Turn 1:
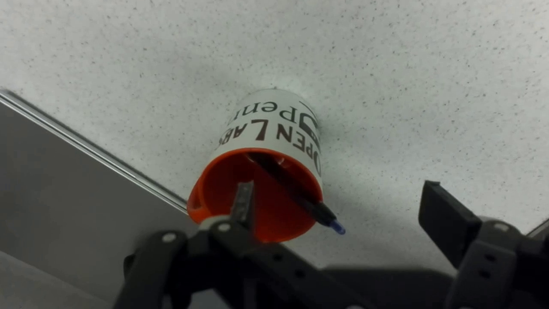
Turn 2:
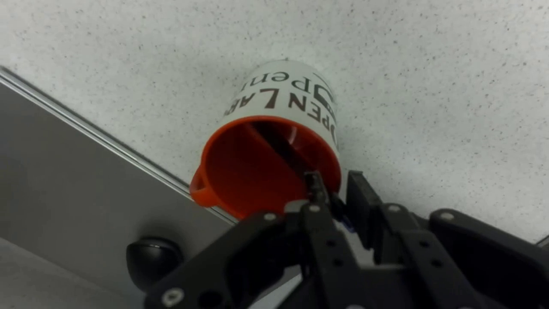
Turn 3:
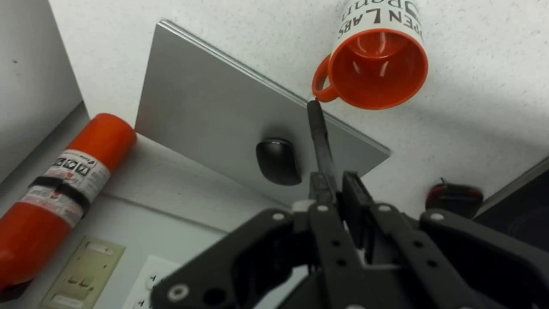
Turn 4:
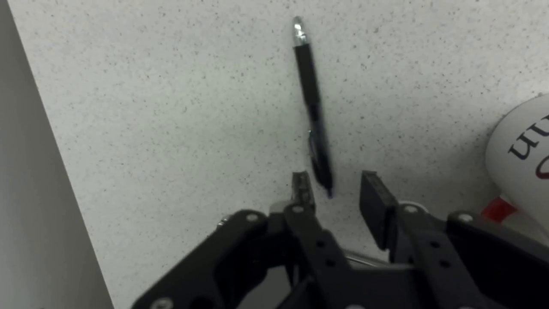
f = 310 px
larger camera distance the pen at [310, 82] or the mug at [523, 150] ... the pen
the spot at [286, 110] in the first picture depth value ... 23.8 cm
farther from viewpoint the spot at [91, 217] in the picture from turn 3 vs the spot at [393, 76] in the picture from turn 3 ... the spot at [91, 217] in the picture from turn 3
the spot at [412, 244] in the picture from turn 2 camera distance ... 9.7 cm
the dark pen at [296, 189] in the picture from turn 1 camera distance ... 22.3 cm
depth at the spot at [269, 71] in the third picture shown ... 42.2 cm
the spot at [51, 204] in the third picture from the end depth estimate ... 35.4 cm
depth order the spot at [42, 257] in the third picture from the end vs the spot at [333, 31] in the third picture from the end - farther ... the spot at [42, 257] in the third picture from the end
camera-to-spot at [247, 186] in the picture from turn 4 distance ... 28.5 cm
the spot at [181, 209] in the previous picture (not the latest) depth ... 59.2 cm
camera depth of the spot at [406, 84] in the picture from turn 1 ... 25.7 cm
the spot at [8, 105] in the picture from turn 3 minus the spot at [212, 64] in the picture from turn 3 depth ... 9.6 cm
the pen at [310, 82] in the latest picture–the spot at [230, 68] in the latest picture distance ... 6.2 cm
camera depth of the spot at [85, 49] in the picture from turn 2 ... 26.3 cm
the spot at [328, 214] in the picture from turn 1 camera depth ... 20.2 cm
